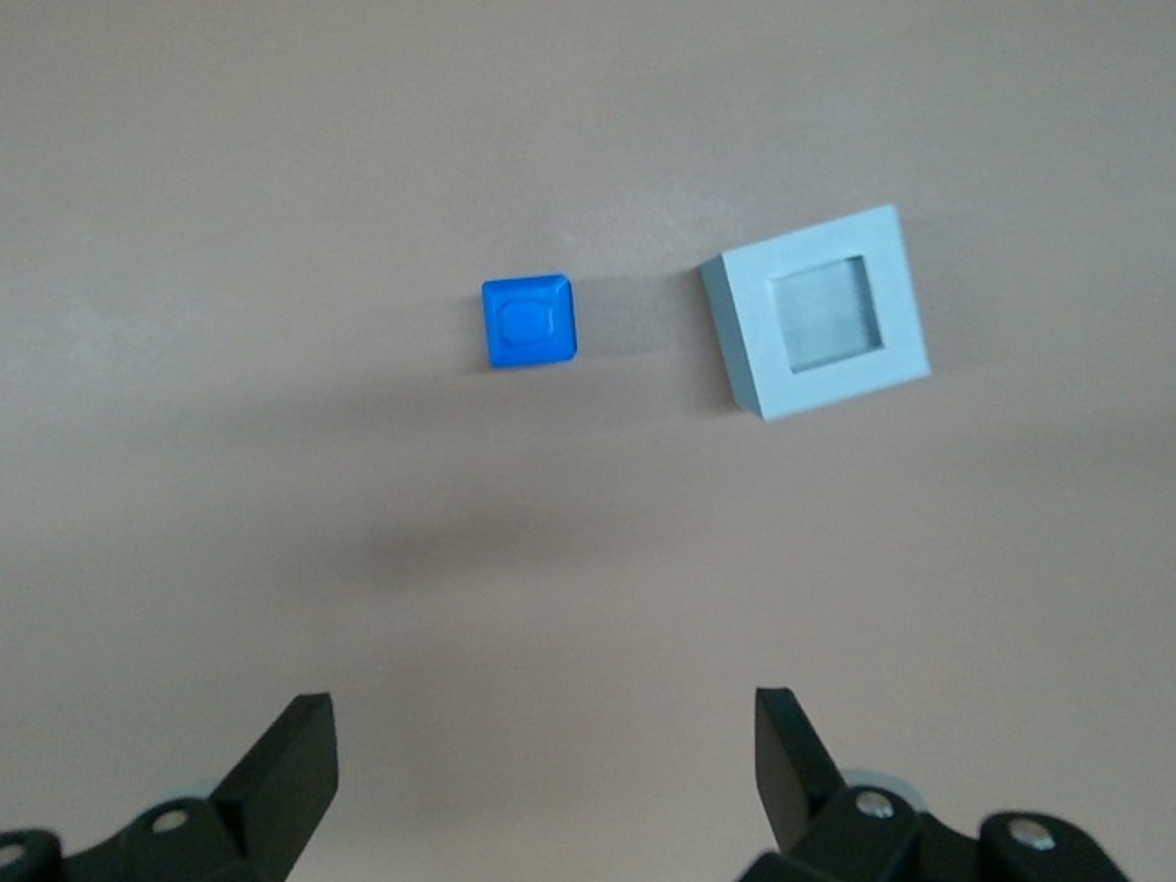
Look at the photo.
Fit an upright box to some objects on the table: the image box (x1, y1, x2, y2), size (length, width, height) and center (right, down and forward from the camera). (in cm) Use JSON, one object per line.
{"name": "light blue square block", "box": [702, 206, 930, 419], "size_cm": [9.6, 8.9, 7.8], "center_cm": [12.0, -6.9, 39.7]}

